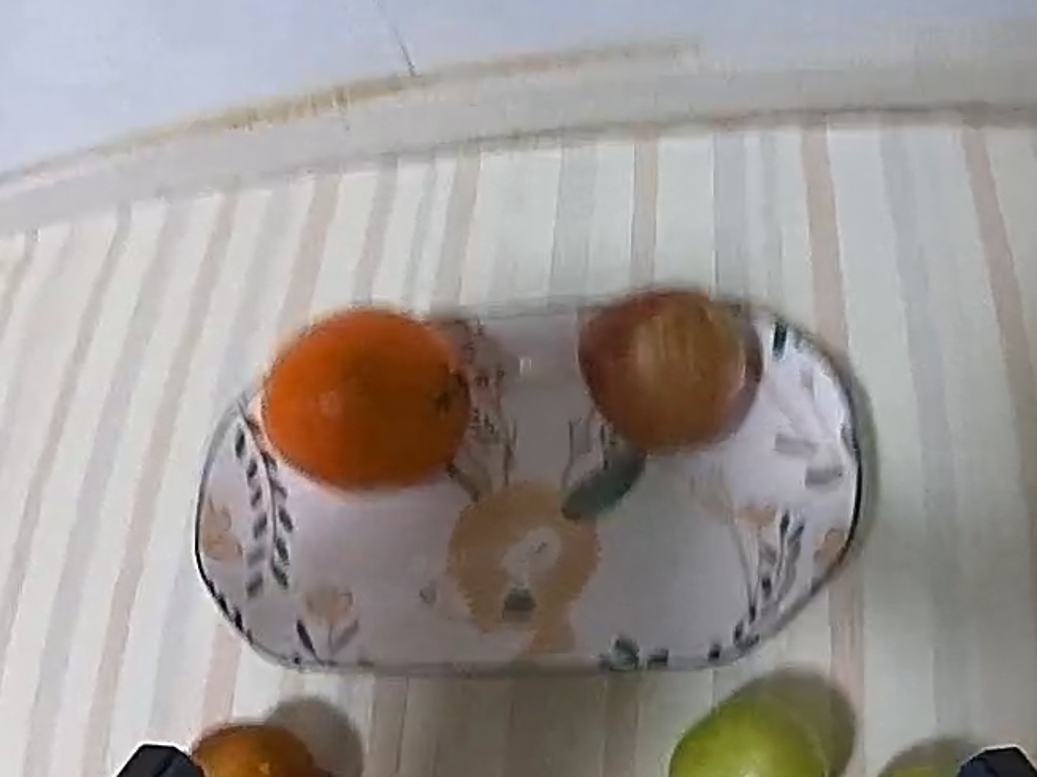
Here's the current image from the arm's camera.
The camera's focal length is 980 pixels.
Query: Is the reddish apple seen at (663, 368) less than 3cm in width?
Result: No
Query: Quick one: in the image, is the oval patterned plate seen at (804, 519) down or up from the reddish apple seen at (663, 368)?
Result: down
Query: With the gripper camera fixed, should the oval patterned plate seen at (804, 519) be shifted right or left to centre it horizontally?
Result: left
